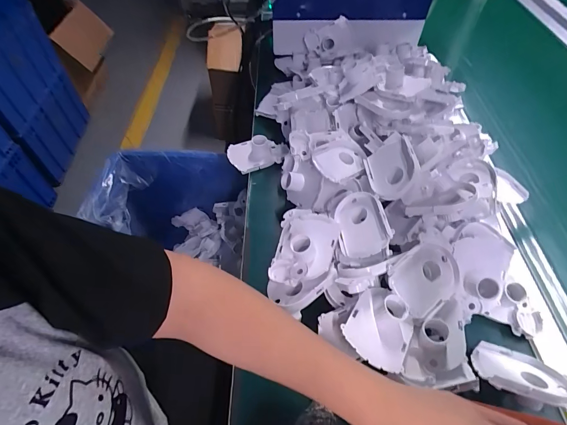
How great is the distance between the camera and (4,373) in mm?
196

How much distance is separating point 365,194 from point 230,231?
0.44 metres

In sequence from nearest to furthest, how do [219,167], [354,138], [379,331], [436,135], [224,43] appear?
[379,331]
[436,135]
[354,138]
[219,167]
[224,43]

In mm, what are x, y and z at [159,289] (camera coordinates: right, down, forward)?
(-110, 68, 287)

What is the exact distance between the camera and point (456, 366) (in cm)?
33.3

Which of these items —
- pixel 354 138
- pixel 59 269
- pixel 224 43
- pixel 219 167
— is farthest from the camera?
pixel 224 43

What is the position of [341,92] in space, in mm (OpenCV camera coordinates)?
(96, -199, 537)

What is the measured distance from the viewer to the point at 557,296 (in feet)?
1.35

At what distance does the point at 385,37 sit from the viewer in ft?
2.23

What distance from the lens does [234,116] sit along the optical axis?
1477mm

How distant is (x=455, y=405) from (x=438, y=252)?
16.2 centimetres

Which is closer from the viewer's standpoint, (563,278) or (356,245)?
(356,245)

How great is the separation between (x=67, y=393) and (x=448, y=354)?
1.116ft

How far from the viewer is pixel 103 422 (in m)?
0.24

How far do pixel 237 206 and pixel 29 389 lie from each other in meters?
0.65

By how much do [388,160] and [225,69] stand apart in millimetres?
1019

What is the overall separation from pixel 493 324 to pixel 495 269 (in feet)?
0.23

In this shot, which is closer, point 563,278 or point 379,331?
point 379,331

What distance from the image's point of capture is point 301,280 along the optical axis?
388mm

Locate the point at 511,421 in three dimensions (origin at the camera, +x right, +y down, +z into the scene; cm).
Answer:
(18.6, 17.1, 26.4)

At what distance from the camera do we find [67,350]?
236 millimetres

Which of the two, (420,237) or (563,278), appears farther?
(563,278)

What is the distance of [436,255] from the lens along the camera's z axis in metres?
0.38
